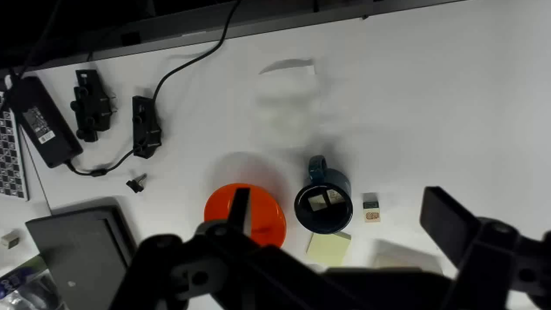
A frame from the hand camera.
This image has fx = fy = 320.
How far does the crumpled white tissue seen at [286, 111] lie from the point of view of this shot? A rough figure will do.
Looks like 59 cm.

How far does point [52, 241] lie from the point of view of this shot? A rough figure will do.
Looks like 77 cm.

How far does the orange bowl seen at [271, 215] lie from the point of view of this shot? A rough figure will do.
Looks like 66 cm.

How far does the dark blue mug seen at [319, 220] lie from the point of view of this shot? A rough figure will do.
Looks like 59 cm.

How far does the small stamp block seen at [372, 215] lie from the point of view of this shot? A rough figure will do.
Looks like 61 cm.

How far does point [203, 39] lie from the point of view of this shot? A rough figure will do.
Looks like 58 cm.

